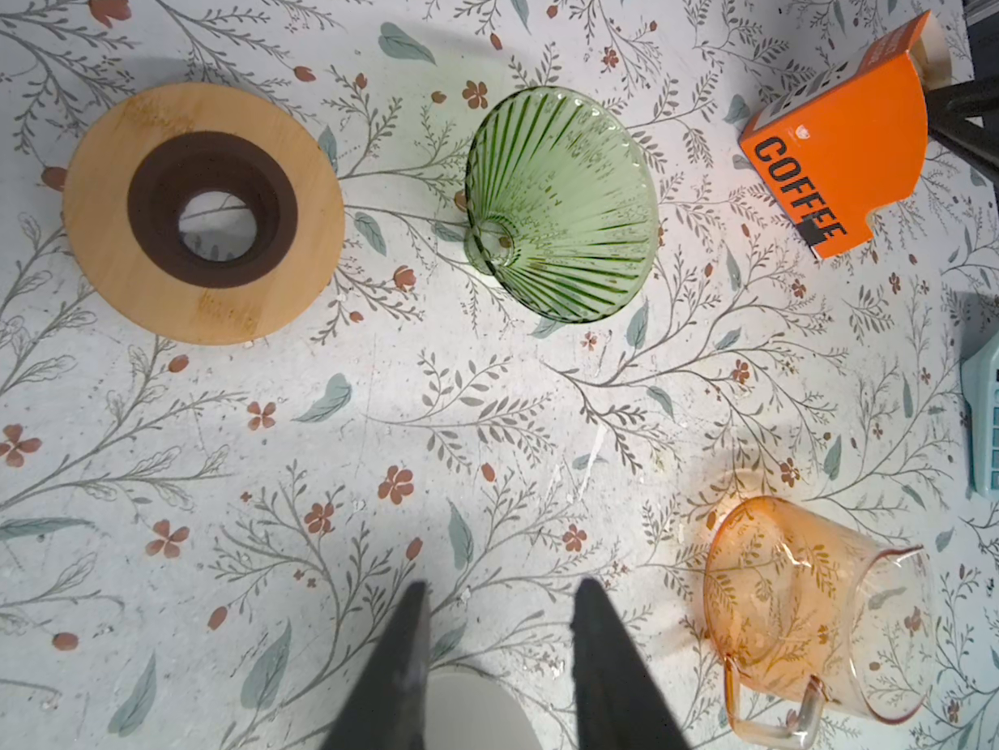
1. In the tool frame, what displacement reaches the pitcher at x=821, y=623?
Move the gripper 17.2 centimetres to the right, 18.3 centimetres down and 12.3 centimetres forward.
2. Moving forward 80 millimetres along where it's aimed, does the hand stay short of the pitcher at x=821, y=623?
Yes
